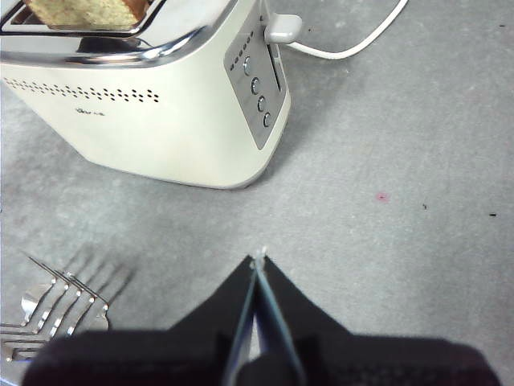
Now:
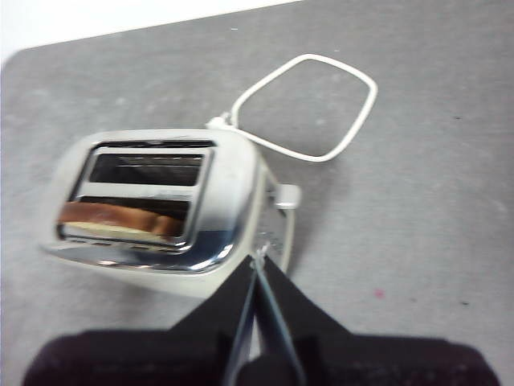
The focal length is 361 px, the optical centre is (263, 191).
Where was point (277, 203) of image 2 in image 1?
[269, 33]
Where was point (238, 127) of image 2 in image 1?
hidden
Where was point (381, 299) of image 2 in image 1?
[383, 203]
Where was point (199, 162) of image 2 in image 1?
out of view
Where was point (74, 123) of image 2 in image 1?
hidden
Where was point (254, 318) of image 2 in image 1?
on the gripper
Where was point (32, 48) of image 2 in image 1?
out of view
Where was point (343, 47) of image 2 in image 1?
out of view
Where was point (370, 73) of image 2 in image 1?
out of view
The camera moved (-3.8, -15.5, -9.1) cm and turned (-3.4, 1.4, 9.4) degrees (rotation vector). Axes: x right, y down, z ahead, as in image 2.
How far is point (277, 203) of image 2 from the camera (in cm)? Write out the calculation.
Match in image 1: (269, 33)
Lens distortion: small
Without the rotation = (269, 33) rotated by (3.4, -1.4, -9.4) degrees = (232, 9)
Disparity in y = 9 - 203 = -194 px
Pixels from centre = 9 - 191 = -182 px
Depth = (focal length * move down - pixels from centre * move ahead) / disparity = (361 * (-15.5) - (-182) * (-9.1)) / (-194) = (-5595.5 - 1656.2) / (-194) = -7251.7 / (-194) = 37.4 cm
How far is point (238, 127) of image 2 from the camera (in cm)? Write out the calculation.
Match in image 1: hidden, so can't triangulate
Depth by eye ≈ 60.7 cm
